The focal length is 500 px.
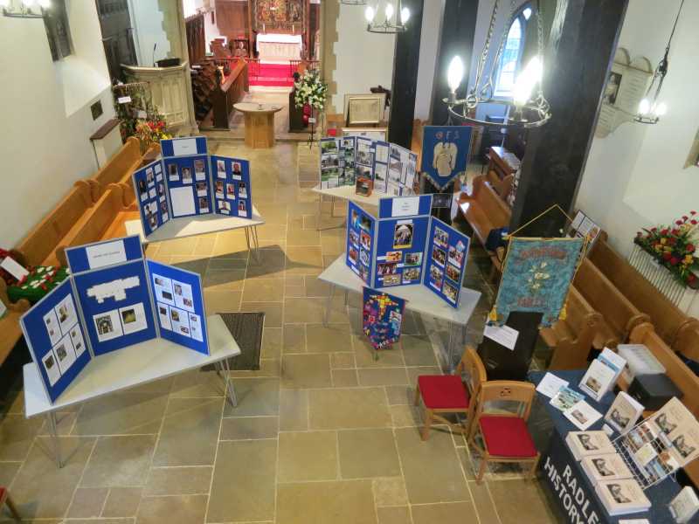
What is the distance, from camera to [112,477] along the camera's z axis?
4113mm

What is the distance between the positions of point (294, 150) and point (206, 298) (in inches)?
247

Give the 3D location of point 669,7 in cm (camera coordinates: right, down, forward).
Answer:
(382, -304, 600)

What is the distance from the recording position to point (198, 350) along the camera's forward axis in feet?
14.3

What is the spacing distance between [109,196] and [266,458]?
4657 millimetres

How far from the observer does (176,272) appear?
404 centimetres

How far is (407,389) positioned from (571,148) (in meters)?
2.74

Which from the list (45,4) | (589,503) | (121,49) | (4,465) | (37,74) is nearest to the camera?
(589,503)

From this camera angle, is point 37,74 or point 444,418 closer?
point 444,418

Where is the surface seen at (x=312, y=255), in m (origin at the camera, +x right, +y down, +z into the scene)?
(-0.55, -0.10, 7.46)

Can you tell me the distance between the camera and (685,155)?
5.81m

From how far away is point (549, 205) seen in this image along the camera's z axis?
409 centimetres

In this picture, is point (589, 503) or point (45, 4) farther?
point (45, 4)

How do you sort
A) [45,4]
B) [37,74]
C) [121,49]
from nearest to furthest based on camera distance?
[45,4] → [37,74] → [121,49]

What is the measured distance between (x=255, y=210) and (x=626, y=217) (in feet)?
16.3

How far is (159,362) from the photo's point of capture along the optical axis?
427cm

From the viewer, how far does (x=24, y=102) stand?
19.8 feet

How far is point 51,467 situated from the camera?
4.17 metres

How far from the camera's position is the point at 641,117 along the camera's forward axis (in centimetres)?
592

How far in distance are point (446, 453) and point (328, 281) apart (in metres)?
2.13

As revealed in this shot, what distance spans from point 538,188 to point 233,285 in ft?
13.5

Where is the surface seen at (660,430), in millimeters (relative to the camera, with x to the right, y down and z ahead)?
(2168, 1177, 3500)

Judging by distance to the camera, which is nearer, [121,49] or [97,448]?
[97,448]
